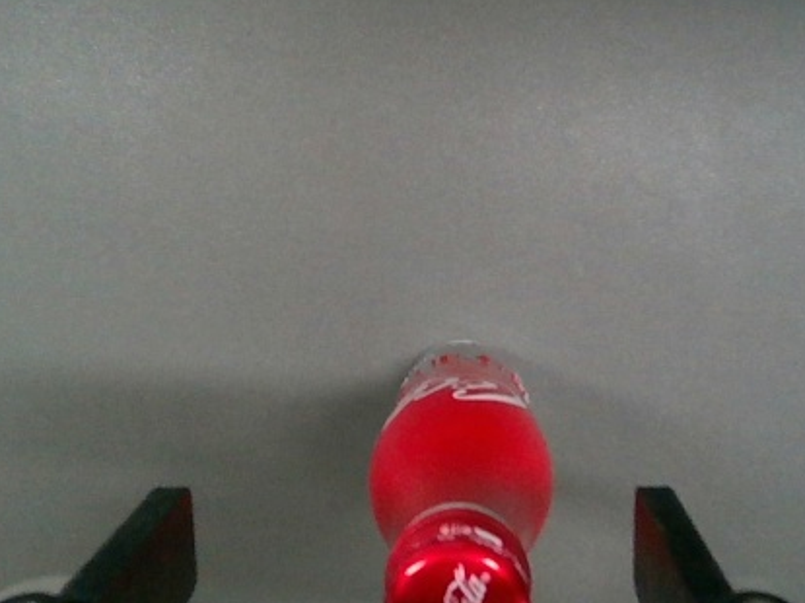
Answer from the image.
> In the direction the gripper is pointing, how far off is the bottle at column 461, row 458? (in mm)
20 millimetres
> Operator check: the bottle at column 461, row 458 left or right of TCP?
Right
